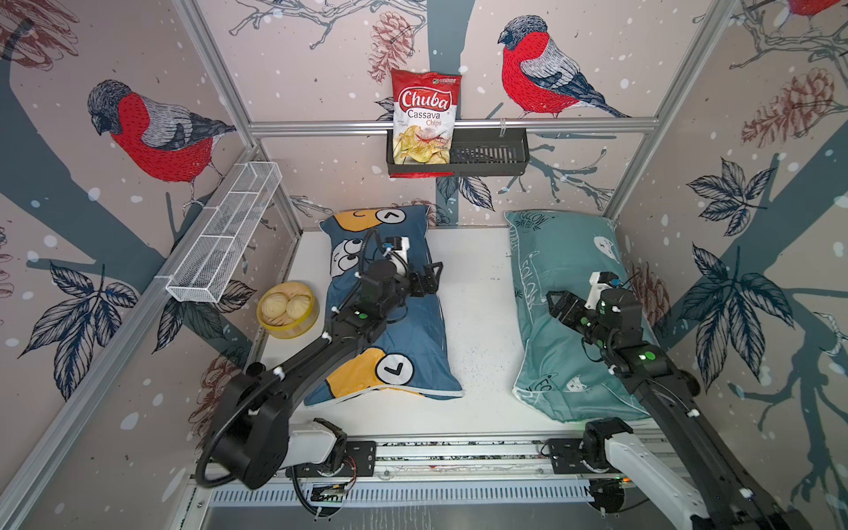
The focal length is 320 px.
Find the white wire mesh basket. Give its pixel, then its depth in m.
(250, 187), 0.919 m
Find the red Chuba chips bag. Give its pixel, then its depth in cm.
(424, 103), 84.5 cm
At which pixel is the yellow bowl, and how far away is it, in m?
(288, 309), 0.948 m
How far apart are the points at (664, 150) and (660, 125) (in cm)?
7.4
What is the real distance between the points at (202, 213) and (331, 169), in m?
0.428
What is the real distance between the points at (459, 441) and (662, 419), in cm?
45.5
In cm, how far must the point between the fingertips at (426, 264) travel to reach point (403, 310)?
14.3
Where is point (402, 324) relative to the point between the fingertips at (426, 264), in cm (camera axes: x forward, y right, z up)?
-8.6, -5.4, -13.3
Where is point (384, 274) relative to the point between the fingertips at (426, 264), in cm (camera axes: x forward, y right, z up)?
-19.7, -7.6, -1.2
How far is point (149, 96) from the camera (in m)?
0.641
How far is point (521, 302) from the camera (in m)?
0.990
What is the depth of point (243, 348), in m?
0.941
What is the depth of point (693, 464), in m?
0.446
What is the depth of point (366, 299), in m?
0.631
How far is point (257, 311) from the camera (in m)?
0.940
